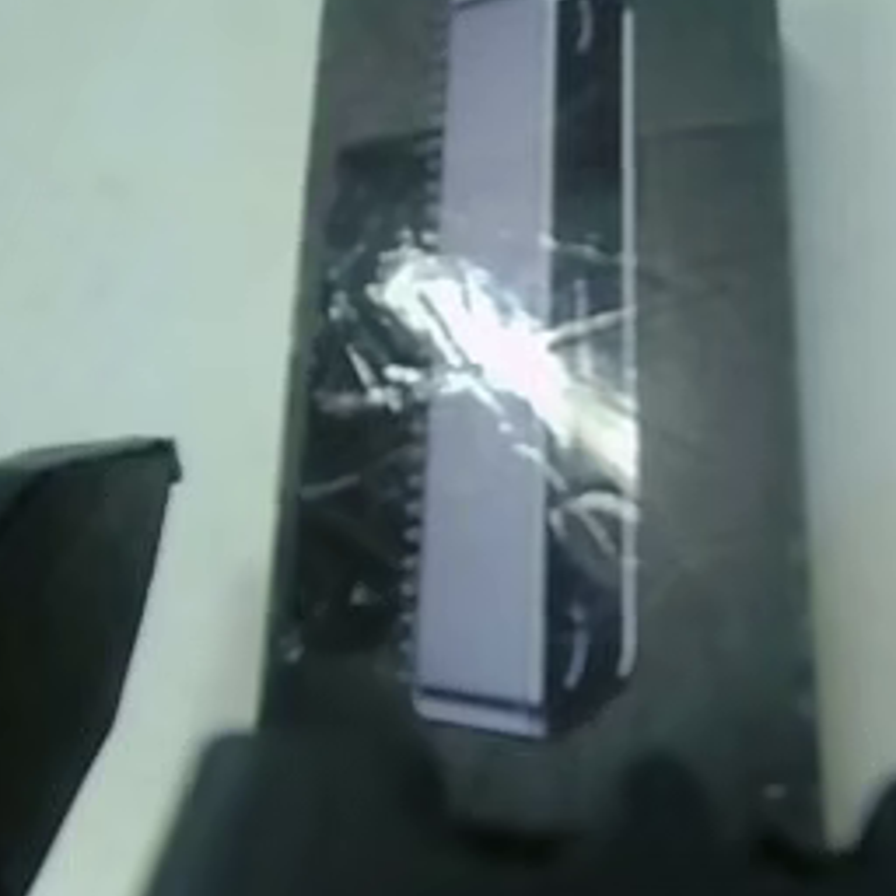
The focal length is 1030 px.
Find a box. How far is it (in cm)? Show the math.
Position in the image: (540, 488)
Opposite edges: (293, 379), (793, 354)
Size in pixels = √((793 - 293)² + (379 - 354)²) = 501 px
Physical size ≈ 5.2 cm
Depth = focal length · physical size / size in pixels = 1030 · 5.2 / 501 = 10.7 cm
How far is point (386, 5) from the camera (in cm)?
11.9
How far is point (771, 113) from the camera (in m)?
0.11
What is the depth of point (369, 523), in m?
0.10
